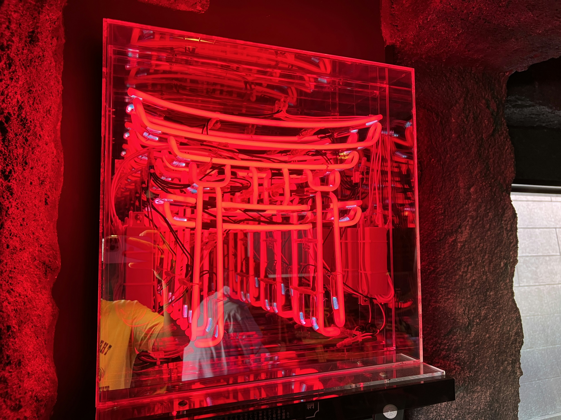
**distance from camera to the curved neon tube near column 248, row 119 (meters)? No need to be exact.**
0.83 meters

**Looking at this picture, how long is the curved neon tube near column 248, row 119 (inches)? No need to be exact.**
18 inches

